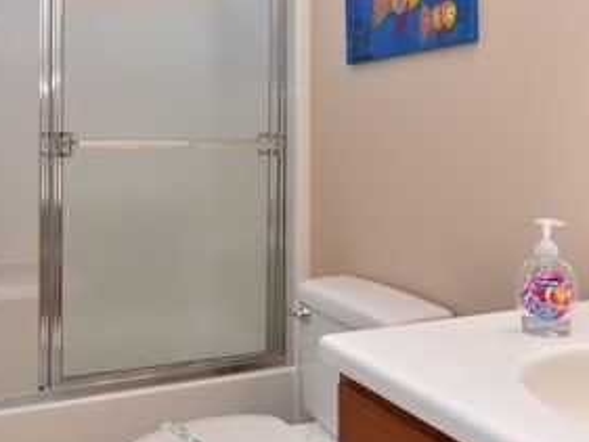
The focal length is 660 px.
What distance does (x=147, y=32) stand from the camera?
2.03m

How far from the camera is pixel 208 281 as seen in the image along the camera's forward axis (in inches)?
89.1

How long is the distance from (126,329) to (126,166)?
523 millimetres

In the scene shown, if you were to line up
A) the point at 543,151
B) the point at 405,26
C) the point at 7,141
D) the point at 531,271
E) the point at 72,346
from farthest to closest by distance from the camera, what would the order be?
the point at 7,141, the point at 72,346, the point at 405,26, the point at 543,151, the point at 531,271

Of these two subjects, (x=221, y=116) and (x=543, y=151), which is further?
(x=221, y=116)

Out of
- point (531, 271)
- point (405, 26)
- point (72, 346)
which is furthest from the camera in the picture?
point (72, 346)

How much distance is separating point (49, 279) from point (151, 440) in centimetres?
67

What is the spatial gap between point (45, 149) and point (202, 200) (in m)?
0.54

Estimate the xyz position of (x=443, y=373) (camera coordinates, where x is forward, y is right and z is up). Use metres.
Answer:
(0.84, 0.18, -0.18)

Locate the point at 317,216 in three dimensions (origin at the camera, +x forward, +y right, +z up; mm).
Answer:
(2165, 71, 22)

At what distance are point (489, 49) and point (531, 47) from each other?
4.3 inches

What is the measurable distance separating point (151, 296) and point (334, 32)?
1.04 m

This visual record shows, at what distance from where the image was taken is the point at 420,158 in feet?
5.40

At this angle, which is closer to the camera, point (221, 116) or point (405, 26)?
point (405, 26)

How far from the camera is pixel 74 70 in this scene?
6.28 ft

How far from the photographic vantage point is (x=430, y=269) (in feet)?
5.35

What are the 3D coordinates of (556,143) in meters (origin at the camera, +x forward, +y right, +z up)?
(1.30, 0.50, 0.15)

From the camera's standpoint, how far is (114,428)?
78.1 inches

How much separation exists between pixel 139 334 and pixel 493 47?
1401 mm

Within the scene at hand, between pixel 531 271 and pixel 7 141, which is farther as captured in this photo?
pixel 7 141

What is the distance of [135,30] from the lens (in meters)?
2.01

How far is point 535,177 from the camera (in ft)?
4.42

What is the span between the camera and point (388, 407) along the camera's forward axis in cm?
88
